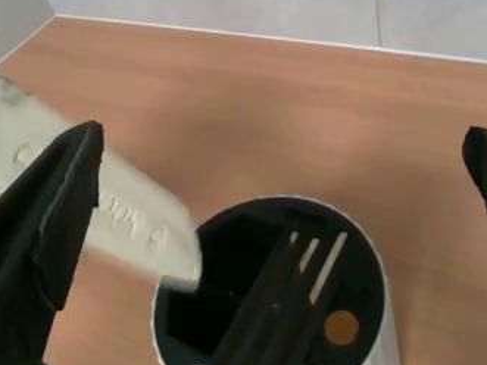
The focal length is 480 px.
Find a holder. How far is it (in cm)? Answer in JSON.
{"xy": [269, 314], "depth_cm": 29.5}
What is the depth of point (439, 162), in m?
0.603
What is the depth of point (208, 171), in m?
0.698
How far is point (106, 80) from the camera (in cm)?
96.2
